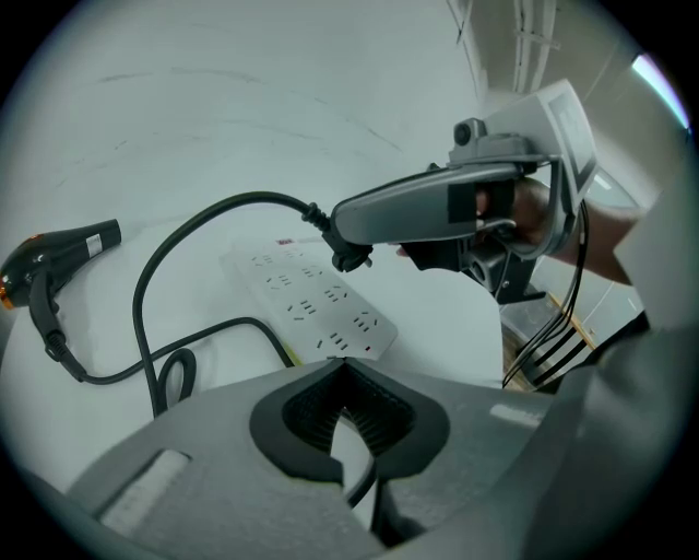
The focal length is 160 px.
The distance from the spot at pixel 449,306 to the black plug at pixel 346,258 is 0.243m.
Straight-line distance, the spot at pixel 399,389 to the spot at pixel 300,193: 0.534m.
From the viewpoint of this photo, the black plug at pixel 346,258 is 0.109m away.
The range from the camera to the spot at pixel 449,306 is 0.260m.
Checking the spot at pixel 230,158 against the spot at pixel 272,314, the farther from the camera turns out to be the spot at pixel 230,158.
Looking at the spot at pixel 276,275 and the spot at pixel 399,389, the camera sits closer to the spot at pixel 399,389.
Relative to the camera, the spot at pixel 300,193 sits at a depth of 0.464m.
